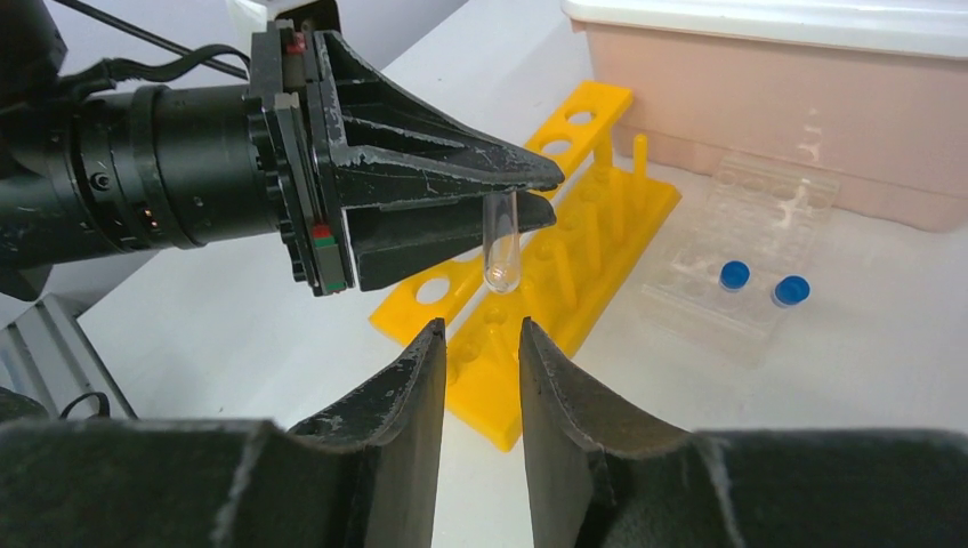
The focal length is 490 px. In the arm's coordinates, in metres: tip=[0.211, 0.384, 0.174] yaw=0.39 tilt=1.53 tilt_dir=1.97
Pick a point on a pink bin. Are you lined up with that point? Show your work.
Pink bin: at (817, 85)
Where the gripper would land if lowered straight down: (559, 475)
Error right in the image ≈ 0.172 m
Error up in the image ≈ 0.169 m
Image right, in the arm's axes = (cos(yaw), sin(yaw)) = (cos(0.39), sin(0.39)) = (0.925, 0.380)
Image up, in the arm's axes = (-sin(yaw), cos(yaw)) = (-0.380, 0.925)
Move = error right * image right + error up * image up = 0.172 * (0.925, 0.380) + 0.169 * (-0.380, 0.925) = (0.095, 0.222) m
Goal = tip + move = (0.211, 0.384) + (0.095, 0.222) = (0.306, 0.606) m
Distance to move = sqrt(0.095^2 + 0.222^2) = 0.241 m
Lined up (within 0.02 m)? 0.241 >= 0.02, so no
